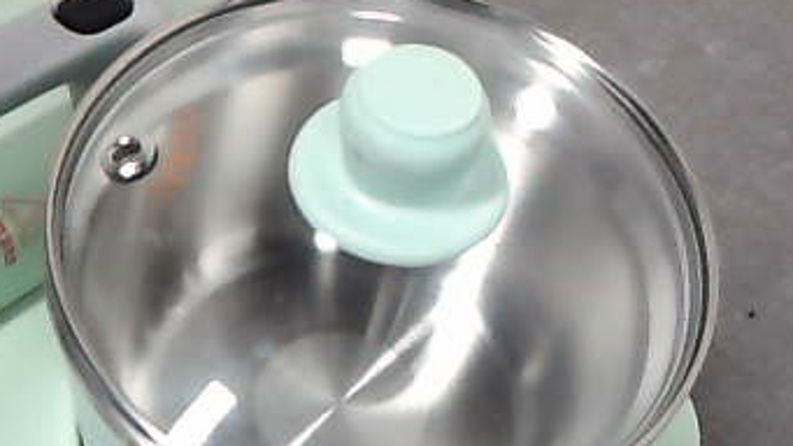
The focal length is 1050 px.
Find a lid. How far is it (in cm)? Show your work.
Pixel: (380, 228)
Edge pixels: (49, 253), (709, 270)
Apparent span = √((709 − 49)² + (270 − 253)²) = 660 px
True span ≈ 15.3 cm
Depth = focal length × true span ÷ apparent span = 1050 × 15.3 ÷ 660 = 24.3 cm
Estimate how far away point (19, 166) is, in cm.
31.2
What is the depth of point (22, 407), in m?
0.308
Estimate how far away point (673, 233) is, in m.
0.255
